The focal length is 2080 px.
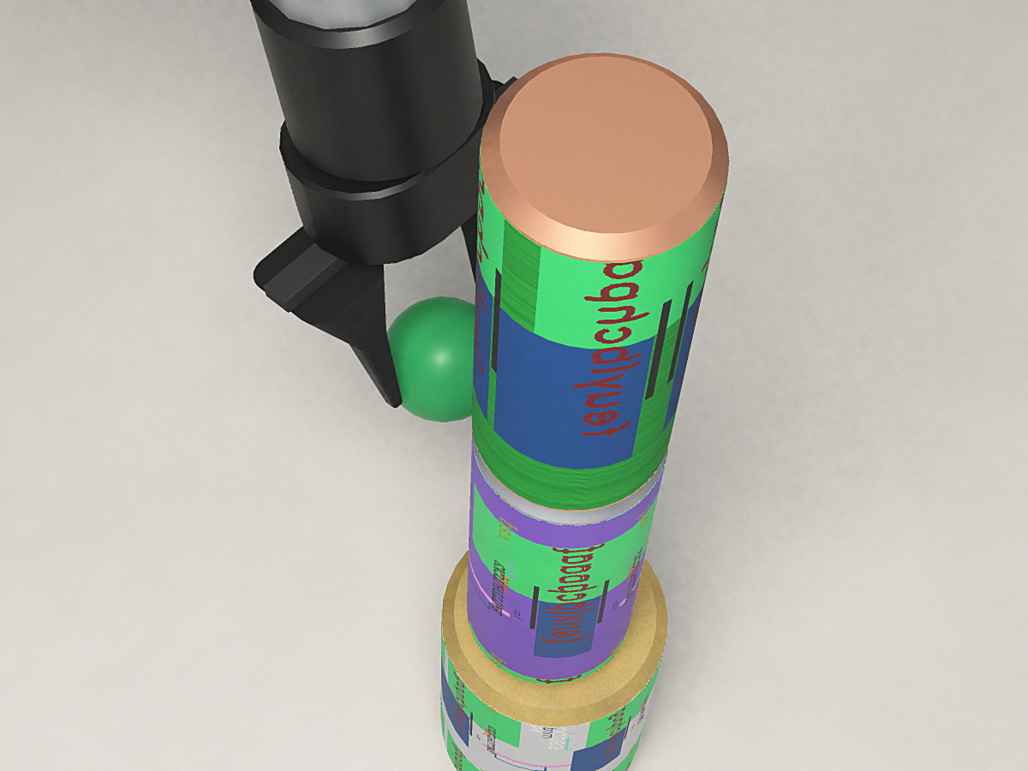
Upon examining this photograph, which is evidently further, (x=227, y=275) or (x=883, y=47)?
(x=883, y=47)

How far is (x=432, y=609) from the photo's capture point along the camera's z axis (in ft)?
2.597

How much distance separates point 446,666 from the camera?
0.686 metres

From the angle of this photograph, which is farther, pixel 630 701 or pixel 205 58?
pixel 205 58

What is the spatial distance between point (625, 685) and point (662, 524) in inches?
6.07

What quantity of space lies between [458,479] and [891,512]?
17.1cm

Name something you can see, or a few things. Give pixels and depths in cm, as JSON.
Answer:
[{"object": "ball", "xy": [435, 358], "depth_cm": 68.6}]

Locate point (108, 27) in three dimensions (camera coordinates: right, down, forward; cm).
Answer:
(-17.8, -15.7, 91.4)

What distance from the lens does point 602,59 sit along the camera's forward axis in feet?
1.469

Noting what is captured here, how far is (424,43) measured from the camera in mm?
552

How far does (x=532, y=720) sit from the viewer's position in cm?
66.1

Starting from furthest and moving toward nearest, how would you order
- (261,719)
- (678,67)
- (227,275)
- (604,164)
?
(678,67), (227,275), (261,719), (604,164)

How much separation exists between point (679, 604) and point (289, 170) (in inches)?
10.90

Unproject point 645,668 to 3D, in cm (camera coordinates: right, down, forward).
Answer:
(4.2, 9.1, 66.8)

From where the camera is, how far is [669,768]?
765 mm

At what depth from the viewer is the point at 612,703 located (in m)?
0.663

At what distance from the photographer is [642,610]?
2.218ft

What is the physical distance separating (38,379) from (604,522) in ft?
1.169
